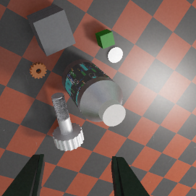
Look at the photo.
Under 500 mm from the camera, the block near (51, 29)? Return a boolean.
true
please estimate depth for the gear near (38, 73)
approx. 41.1 cm
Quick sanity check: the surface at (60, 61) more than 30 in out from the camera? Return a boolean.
false
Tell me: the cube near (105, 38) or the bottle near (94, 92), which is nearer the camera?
the bottle
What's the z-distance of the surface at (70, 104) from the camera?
approx. 46.2 cm
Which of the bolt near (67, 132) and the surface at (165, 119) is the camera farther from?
the surface at (165, 119)
